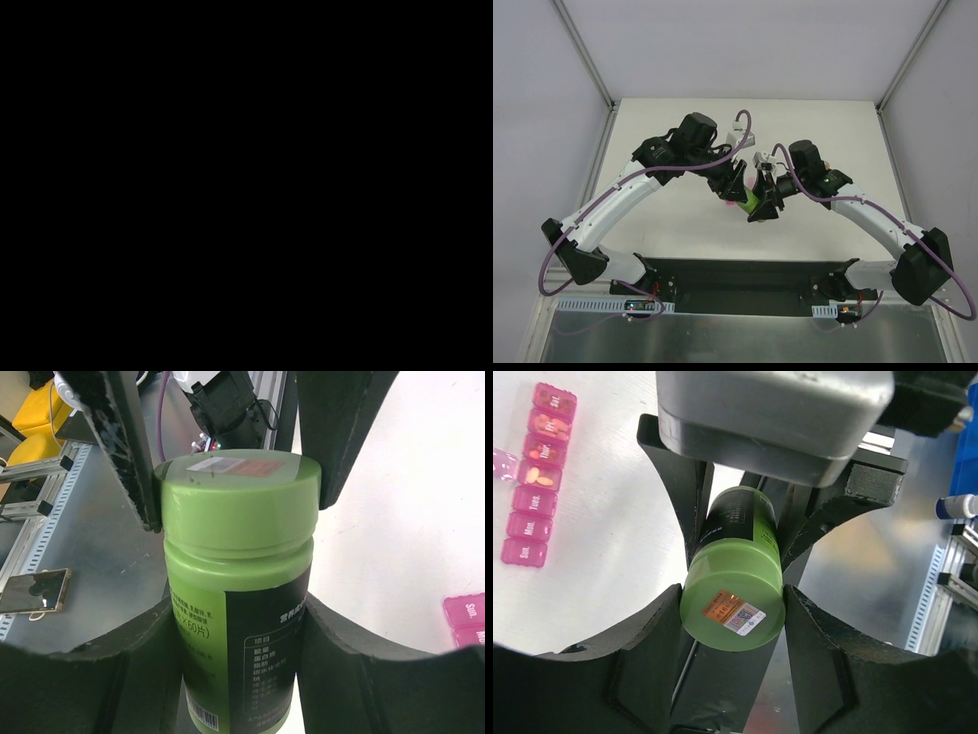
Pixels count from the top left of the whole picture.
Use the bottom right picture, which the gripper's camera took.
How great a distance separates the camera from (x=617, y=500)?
1.245ft

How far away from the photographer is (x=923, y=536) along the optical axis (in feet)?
2.154

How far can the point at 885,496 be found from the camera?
111 millimetres

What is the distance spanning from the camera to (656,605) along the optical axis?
11.4 centimetres

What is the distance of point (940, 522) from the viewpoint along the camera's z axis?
0.683 meters

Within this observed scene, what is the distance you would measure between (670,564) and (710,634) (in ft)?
0.915

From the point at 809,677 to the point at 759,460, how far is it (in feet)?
0.230

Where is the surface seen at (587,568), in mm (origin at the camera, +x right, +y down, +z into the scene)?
(-182, 19, 367)

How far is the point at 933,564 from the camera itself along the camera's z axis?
678 millimetres

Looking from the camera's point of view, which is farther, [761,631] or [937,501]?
[937,501]

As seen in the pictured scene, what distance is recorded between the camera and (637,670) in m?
0.079

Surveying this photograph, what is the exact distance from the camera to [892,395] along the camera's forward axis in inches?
2.06

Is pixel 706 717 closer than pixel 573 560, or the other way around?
pixel 573 560

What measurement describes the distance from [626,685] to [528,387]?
396mm

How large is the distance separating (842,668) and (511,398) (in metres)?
0.422

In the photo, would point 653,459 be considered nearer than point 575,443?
Yes

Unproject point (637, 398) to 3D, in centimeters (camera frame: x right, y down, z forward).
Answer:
(-12.6, -19.8, 38.6)

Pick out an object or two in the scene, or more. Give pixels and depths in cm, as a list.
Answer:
- table [621,545]: 38.4 cm
- containers [535,476]: 32.4 cm
